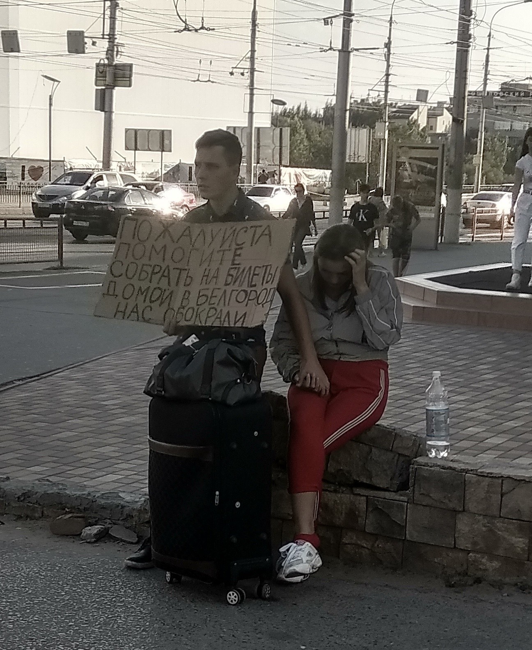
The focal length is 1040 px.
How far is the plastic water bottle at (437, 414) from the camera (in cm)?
478.1
